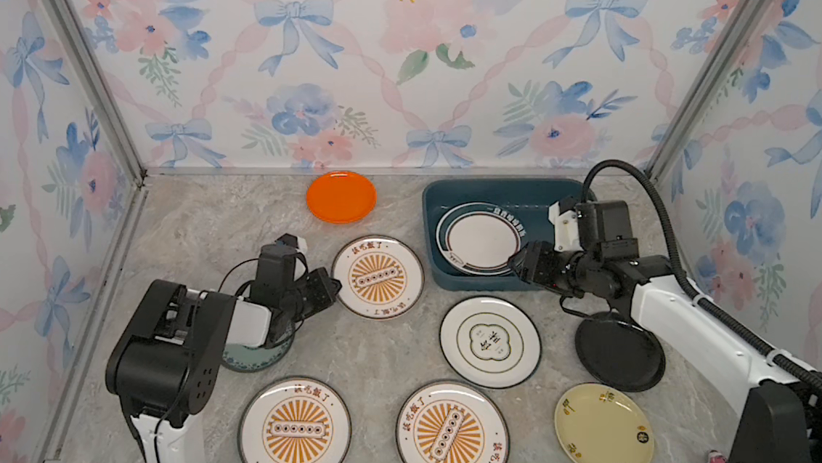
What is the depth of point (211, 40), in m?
1.022
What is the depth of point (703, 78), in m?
1.054
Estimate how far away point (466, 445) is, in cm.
84.8
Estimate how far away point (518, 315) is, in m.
0.985
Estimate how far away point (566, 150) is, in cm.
122.8
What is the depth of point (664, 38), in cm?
102.4
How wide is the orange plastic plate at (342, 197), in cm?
15.3
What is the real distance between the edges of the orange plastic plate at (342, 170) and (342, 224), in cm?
13.2
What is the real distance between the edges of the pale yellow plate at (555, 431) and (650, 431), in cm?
15.0
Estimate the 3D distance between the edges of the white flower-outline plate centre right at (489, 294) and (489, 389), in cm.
17.7
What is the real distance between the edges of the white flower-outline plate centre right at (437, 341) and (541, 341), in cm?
18.6
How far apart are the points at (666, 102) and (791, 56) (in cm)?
24.9
